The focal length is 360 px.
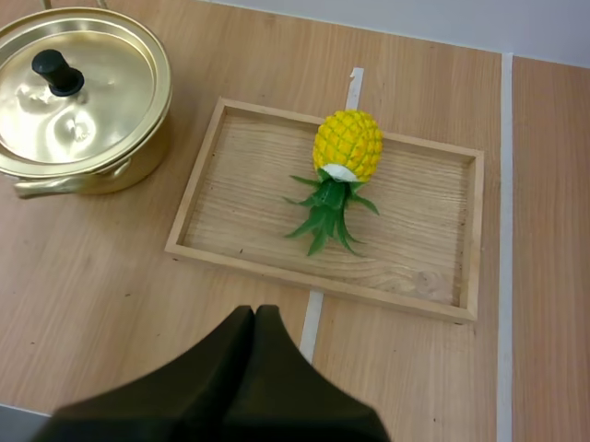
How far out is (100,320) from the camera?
302mm

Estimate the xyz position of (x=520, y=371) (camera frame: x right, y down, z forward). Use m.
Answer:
(0.187, 0.123, 0.296)

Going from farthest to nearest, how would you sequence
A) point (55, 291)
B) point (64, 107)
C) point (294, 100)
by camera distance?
point (294, 100)
point (55, 291)
point (64, 107)

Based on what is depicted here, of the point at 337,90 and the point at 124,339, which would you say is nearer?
the point at 124,339

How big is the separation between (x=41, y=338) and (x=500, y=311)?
39.3 centimetres

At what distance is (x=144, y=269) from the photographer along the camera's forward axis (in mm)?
317

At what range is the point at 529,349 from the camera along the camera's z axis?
302mm

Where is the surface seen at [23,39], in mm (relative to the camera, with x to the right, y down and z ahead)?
(-238, -162, 309)

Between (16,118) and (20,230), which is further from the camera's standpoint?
(20,230)

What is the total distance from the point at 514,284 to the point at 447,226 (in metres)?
0.079

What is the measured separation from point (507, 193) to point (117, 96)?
36.6 cm

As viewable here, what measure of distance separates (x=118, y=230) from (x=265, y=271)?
0.482 ft

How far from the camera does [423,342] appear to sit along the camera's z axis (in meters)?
0.302

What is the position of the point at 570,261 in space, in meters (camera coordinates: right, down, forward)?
(0.253, 0.034, 0.328)

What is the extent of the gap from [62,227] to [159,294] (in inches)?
4.53

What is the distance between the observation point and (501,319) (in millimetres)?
310

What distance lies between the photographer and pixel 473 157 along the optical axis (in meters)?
0.336

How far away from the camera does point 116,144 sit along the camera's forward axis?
27.7 centimetres

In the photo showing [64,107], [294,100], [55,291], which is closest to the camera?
[64,107]

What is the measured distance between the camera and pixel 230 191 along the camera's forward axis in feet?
1.096

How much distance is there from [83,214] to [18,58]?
0.462 ft

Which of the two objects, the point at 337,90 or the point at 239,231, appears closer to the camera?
the point at 239,231

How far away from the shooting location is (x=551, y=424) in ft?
0.931
